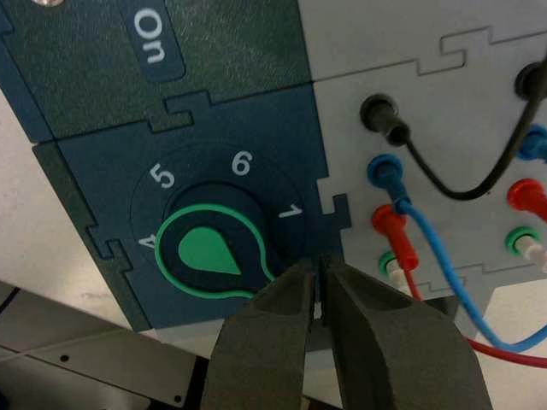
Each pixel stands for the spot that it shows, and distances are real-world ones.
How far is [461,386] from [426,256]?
3.89 inches

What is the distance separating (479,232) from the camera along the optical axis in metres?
0.153

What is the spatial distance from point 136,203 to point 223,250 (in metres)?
0.045

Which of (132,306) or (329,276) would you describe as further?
(132,306)

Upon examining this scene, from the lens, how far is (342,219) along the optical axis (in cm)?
15.4

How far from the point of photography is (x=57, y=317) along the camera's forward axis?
45.1 centimetres

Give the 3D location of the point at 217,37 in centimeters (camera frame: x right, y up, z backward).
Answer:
(-1.9, 5.7, -12.4)

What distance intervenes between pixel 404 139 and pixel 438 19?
0.047 meters

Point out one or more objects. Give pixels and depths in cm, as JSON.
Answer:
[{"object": "green knob", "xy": [208, 252], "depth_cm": 13.7}]

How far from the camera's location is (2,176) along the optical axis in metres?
0.249

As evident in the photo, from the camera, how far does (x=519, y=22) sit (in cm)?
11.7

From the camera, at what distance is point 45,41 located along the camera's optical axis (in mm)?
127

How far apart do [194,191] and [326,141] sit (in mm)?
55

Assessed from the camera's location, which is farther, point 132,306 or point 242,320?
point 132,306

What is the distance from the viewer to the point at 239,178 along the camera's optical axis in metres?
0.147

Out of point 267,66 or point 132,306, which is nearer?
point 267,66

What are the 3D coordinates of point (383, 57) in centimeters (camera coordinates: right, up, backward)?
(3.9, 5.2, -12.5)

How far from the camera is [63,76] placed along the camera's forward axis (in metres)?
0.132
